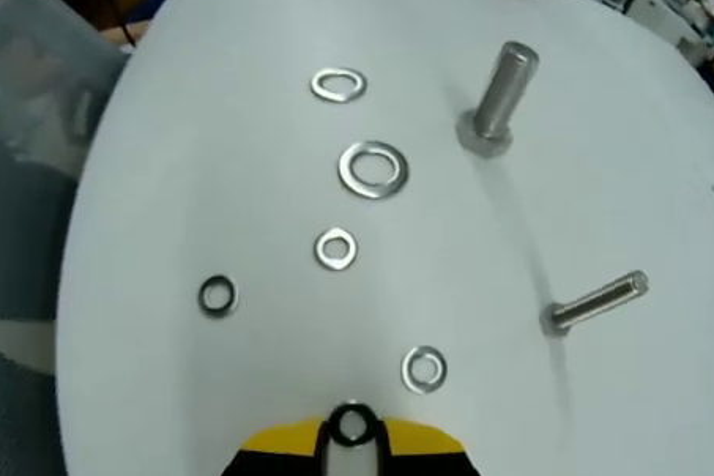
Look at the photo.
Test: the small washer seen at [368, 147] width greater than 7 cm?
Nope.
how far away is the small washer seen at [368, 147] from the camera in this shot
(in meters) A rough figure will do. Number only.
0.17
